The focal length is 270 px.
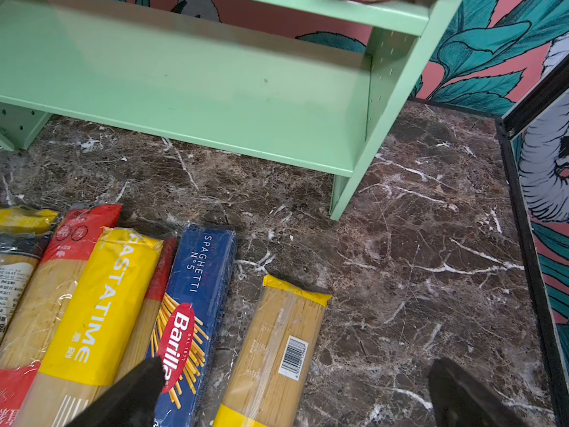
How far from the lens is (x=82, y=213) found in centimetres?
35.4

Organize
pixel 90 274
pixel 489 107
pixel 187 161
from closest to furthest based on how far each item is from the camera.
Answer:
1. pixel 90 274
2. pixel 187 161
3. pixel 489 107

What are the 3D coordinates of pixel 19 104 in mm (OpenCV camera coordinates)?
(-297, -115, 315)

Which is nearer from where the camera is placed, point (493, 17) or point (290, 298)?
point (290, 298)

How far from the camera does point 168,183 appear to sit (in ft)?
1.38

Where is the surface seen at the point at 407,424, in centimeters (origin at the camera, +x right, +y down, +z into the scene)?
(14.4, 23.1, 30.1)

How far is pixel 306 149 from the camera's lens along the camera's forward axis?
30.5 cm

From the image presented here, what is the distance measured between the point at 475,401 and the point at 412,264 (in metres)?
0.35

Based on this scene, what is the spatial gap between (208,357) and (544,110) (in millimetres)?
707

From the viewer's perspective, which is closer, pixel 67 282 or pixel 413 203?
pixel 67 282

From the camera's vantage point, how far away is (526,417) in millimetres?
307

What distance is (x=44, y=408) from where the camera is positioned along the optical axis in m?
0.24

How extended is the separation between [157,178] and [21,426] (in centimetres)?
29.3

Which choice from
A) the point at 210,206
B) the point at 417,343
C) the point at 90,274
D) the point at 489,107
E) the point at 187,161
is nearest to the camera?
the point at 90,274

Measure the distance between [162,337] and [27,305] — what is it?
0.516ft

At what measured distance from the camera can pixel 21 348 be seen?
0.933ft

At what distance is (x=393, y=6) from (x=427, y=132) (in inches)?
15.64

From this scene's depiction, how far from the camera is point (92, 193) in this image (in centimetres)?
40.7

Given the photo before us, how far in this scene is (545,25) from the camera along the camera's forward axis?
0.42 metres

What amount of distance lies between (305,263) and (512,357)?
29.7cm

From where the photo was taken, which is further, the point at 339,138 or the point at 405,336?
the point at 405,336

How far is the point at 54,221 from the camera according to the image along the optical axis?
37.8 cm

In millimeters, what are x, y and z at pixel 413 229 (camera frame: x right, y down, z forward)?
(202, 25, 409)
